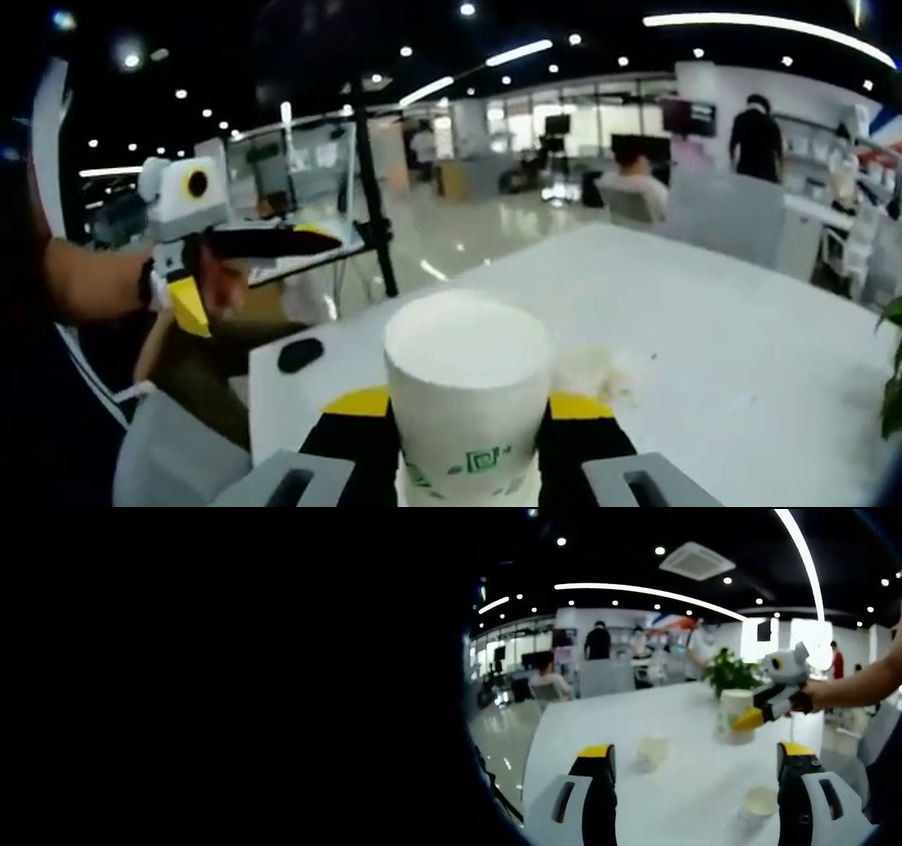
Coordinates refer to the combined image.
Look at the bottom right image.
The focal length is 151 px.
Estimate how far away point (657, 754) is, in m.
0.34
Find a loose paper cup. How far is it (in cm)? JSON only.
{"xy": [652, 751], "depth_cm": 35.1}
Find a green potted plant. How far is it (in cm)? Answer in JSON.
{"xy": [730, 671], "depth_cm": 77.6}
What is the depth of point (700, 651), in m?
1.61
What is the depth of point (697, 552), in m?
1.50
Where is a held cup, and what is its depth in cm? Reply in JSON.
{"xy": [735, 709], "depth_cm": 22.3}
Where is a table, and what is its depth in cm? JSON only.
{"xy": [585, 719], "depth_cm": 59.0}
